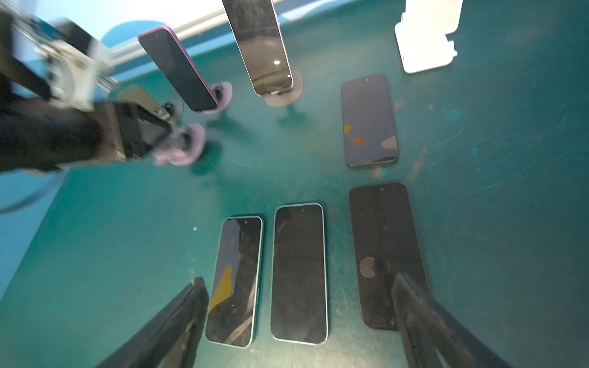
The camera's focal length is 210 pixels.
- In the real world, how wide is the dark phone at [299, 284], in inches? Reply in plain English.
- The dark phone at [299, 284] has a width of 2.7 in.
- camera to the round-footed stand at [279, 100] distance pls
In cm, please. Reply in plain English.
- Along the camera's viewing axis, the round-footed stand at [279, 100] is 39.9 cm out.
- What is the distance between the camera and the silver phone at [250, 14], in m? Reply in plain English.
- Seen from the camera, the silver phone at [250, 14] lies at a depth of 0.297 m.
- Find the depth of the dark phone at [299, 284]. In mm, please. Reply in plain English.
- The dark phone at [299, 284] sits 254 mm from the camera.
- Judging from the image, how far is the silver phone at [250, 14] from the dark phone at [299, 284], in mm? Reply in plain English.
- The distance from the silver phone at [250, 14] to the dark phone at [299, 284] is 351 mm.
